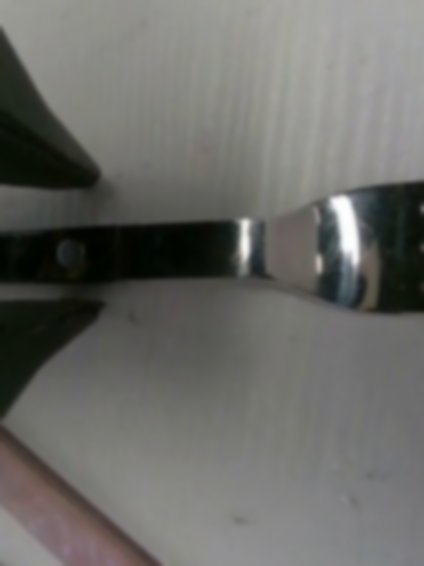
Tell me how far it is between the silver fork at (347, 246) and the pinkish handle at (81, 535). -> 8.5 cm
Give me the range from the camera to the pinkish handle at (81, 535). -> 14.2 cm
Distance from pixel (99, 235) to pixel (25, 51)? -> 5.4 cm
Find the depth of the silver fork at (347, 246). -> 12.4 cm
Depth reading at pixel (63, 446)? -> 14.8 cm
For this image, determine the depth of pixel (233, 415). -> 13.2 cm
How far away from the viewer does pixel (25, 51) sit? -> 15.7 cm
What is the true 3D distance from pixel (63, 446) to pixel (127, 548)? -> 2.7 cm
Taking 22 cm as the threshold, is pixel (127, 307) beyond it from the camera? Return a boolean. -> false
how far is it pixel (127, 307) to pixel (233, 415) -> 3.3 cm
